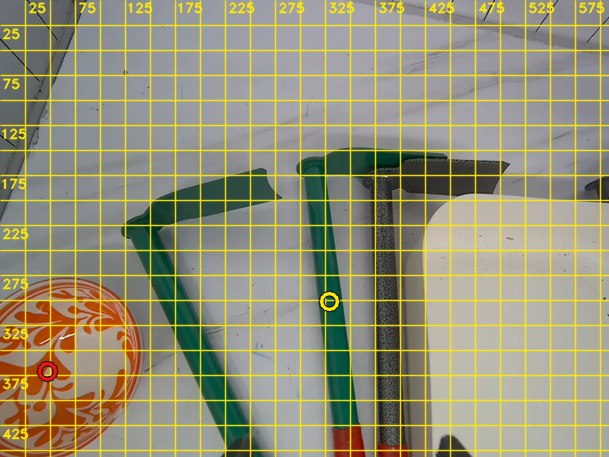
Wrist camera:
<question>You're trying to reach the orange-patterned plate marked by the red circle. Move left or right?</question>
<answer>left</answer>
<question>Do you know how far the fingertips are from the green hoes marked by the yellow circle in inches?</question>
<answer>7.5</answer>
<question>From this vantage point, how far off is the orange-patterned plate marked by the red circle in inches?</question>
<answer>9.9</answer>
